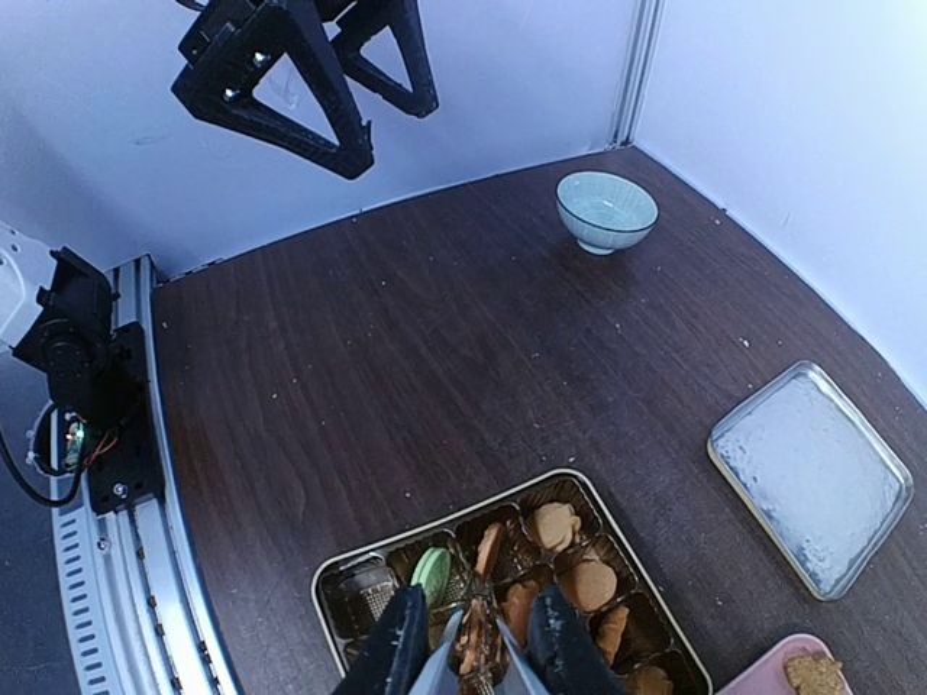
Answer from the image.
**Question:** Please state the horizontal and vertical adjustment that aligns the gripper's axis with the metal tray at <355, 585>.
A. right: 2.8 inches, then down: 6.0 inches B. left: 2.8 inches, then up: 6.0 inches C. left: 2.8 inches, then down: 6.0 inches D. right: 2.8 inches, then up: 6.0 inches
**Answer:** C. left: 2.8 inches, then down: 6.0 inches

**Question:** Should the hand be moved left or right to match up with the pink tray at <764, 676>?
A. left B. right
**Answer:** B. right

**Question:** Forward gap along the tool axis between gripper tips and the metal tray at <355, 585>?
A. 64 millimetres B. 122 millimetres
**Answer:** B. 122 millimetres

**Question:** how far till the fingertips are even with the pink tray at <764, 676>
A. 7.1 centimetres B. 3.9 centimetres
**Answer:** A. 7.1 centimetres

